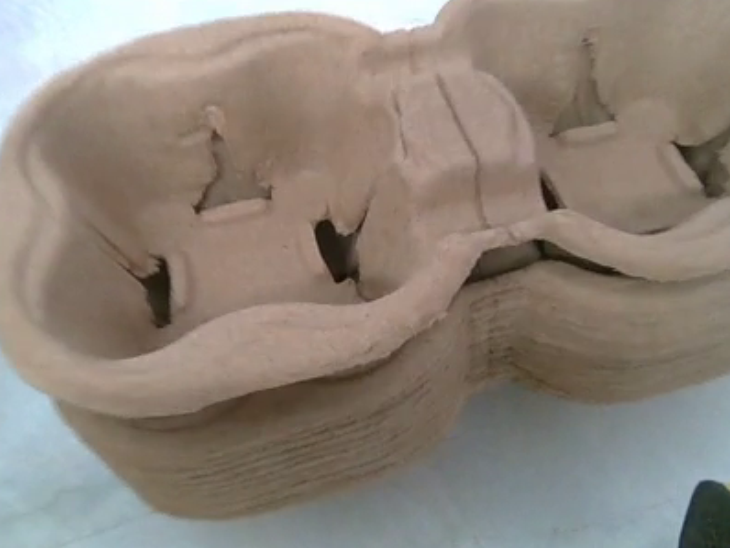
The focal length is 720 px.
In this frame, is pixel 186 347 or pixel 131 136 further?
pixel 131 136

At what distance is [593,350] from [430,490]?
0.267ft

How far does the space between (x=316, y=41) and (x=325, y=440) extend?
0.331 ft

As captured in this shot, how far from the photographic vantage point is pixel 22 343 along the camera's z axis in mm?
136

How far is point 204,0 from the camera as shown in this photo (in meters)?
0.39

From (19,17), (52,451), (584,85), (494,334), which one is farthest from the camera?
(19,17)

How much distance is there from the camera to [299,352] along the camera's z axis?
0.440 feet

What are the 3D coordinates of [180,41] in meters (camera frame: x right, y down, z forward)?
(-0.048, -0.061, 0.183)

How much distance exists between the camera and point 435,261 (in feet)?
0.48

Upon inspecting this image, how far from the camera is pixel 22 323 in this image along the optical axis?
0.14 meters

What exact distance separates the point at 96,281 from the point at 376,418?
7.1cm

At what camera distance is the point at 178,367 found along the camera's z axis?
133 millimetres

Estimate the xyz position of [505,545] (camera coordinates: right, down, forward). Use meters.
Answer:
(0.041, 0.080, 0.217)

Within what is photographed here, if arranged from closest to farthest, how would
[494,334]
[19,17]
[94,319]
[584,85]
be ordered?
[94,319]
[494,334]
[584,85]
[19,17]

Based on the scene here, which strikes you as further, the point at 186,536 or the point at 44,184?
the point at 186,536

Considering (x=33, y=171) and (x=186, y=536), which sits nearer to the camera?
(x=33, y=171)

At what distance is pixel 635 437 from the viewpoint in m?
0.23

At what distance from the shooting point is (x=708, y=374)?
7.50 inches

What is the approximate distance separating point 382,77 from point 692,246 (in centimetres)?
8.3

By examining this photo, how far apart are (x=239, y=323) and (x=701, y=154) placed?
146 millimetres

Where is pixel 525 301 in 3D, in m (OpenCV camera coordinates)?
(0.037, 0.006, 0.168)

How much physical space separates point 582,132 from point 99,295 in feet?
0.47

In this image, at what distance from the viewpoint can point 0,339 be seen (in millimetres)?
137
